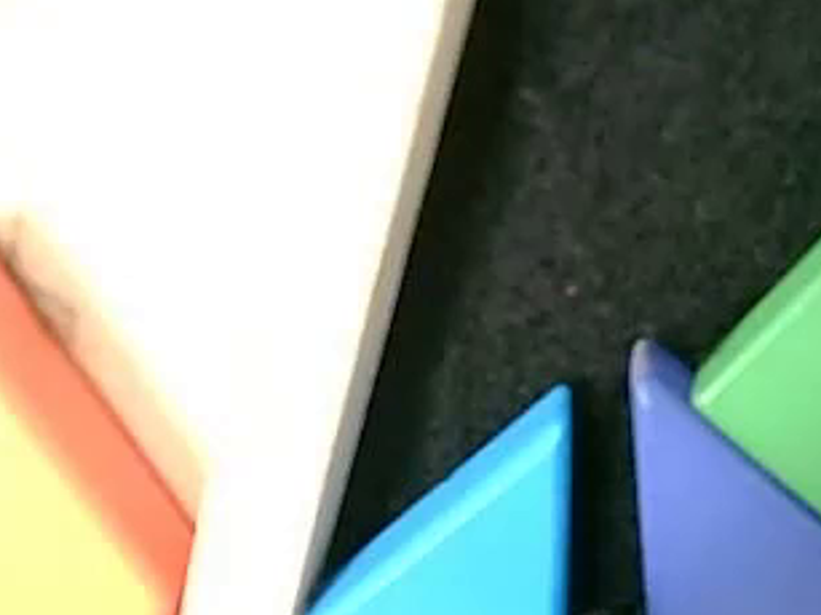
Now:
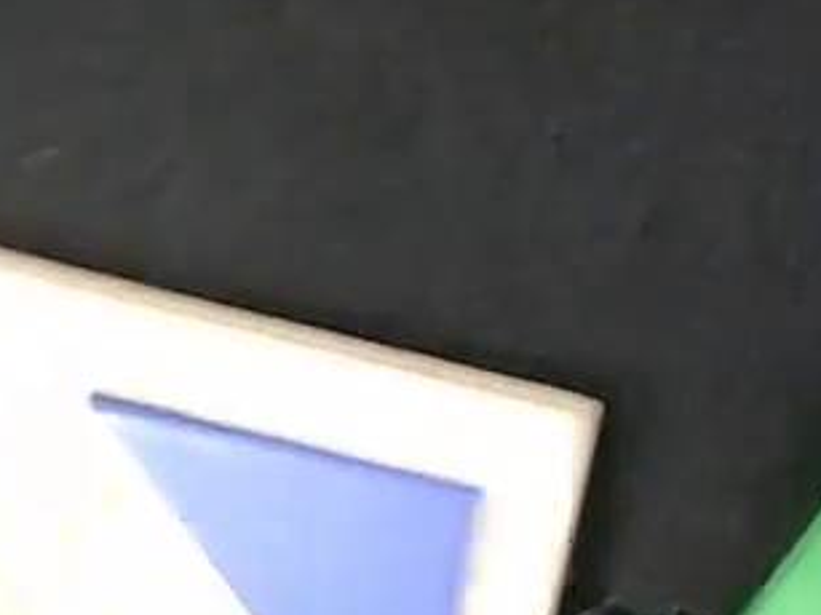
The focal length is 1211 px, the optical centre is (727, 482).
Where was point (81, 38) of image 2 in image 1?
out of view
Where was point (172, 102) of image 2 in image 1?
out of view
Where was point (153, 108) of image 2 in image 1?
out of view
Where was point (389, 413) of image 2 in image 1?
out of view
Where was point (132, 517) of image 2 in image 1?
out of view
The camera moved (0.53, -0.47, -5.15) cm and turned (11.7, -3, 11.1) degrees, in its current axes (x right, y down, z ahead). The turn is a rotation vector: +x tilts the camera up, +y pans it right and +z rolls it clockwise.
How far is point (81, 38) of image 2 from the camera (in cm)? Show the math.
Match in image 1: out of view, so can't triangulate
Estimated depth ≈ 13.4 cm
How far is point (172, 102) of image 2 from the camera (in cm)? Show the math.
Match in image 1: out of view, so can't triangulate
Estimated depth ≈ 13.6 cm
